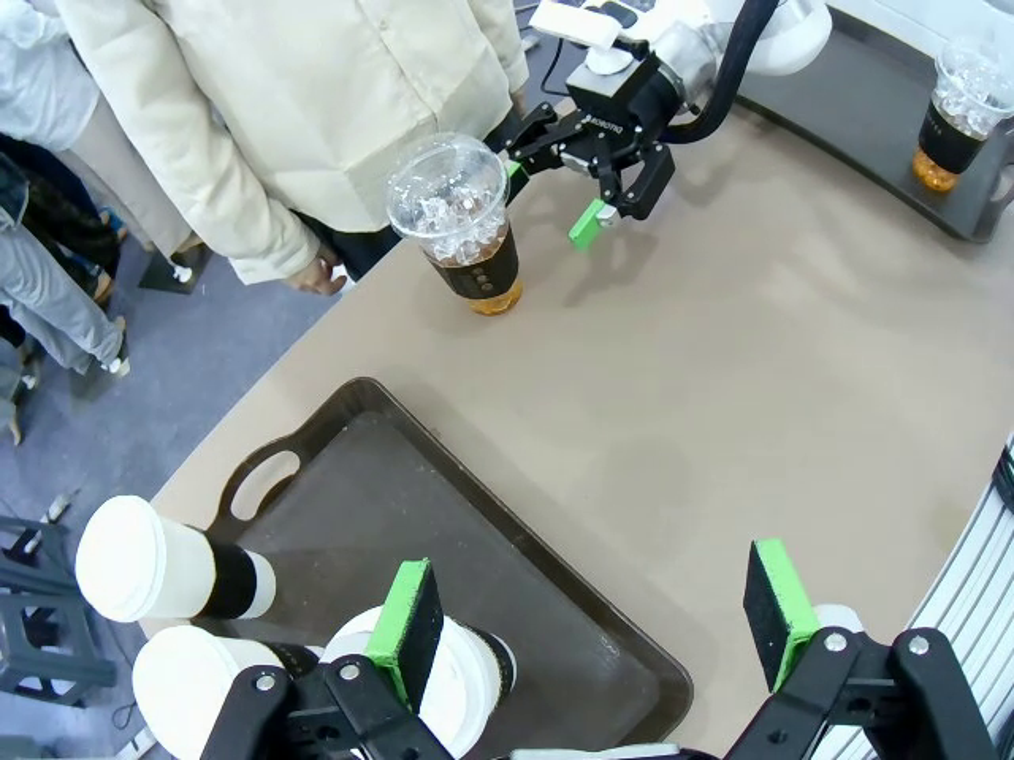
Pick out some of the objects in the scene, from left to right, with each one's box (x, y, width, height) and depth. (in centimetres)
1. dark gray stool: [0, 516, 79, 79]; 154.0 cm
2. white paper cup: [76, 496, 200, 126]; 31.1 cm
3. white paper cup: [133, 625, 187, 135]; 27.8 cm
4. brown serving tray: [203, 378, 489, 382]; 48.1 cm
5. white paper cup: [322, 608, 195, 150]; 25.1 cm
6. clear plastic cup: [387, 133, 136, 182]; 38.3 cm
7. brown serving tray: [738, 8, 276, 236]; 52.8 cm

